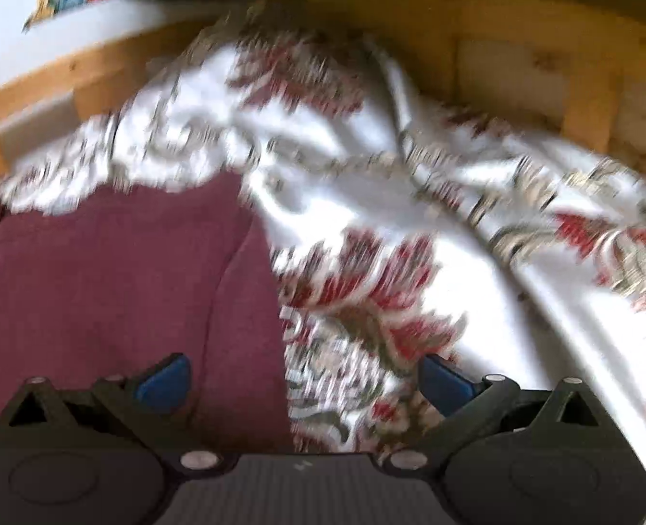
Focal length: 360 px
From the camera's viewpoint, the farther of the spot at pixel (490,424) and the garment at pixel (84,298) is the garment at pixel (84,298).
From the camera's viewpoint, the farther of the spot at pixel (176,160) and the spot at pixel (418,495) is the spot at pixel (176,160).
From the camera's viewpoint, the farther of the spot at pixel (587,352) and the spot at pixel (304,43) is the spot at pixel (304,43).
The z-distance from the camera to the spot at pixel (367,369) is 170 mm.
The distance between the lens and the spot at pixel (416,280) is 173 mm.
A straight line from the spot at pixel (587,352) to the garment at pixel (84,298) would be 290 mm long.
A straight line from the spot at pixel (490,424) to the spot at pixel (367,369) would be 103 mm long.
